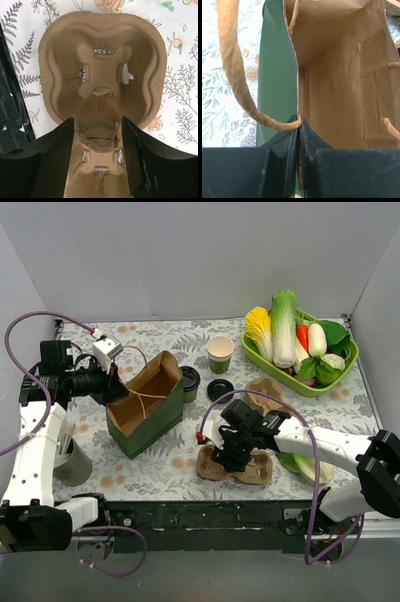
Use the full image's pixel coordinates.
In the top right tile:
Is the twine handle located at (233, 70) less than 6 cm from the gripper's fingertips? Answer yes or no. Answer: no
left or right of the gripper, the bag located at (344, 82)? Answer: right
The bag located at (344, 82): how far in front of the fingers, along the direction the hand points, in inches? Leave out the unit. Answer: 3.4
